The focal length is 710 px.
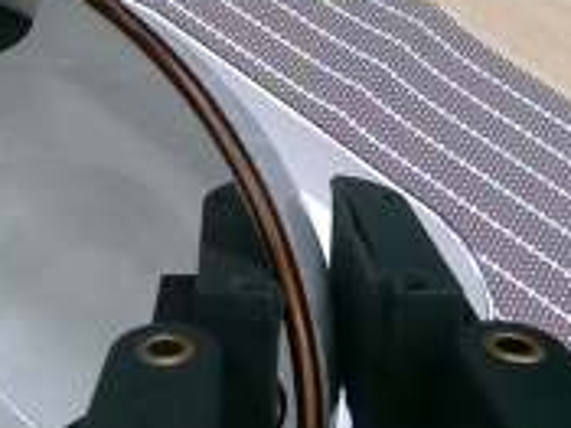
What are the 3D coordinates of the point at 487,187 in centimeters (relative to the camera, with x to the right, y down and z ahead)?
(6.0, -0.8, 21.7)

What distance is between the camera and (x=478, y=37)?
0.818 ft

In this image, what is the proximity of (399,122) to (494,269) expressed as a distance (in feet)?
0.173

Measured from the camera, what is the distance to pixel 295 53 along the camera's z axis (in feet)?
0.742

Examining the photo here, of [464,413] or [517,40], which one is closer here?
[464,413]

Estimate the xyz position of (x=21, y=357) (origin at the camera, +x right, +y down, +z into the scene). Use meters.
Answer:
(-0.051, 0.027, 0.134)

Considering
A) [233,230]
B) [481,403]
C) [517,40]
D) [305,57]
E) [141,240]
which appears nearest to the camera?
[481,403]

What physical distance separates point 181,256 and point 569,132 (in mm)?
161

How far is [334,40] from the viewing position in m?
0.233

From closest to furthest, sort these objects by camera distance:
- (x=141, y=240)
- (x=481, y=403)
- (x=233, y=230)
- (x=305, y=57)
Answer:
(x=481, y=403) < (x=233, y=230) < (x=141, y=240) < (x=305, y=57)

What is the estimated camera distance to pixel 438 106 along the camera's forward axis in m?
0.229

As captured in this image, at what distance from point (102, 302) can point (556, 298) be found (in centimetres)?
13.1

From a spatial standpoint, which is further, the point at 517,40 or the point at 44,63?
the point at 517,40

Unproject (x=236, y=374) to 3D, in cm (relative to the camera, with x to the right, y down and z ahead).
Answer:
(-0.5, 1.6, 7.1)

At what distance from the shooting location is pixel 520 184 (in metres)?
0.221

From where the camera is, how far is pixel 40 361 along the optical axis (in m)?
0.133

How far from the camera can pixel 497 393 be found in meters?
0.061

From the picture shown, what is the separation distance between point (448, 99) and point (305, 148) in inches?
2.58

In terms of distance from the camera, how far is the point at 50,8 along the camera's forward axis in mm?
88

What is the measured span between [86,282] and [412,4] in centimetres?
16.8

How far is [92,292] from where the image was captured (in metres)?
0.131

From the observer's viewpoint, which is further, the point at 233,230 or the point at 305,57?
the point at 305,57
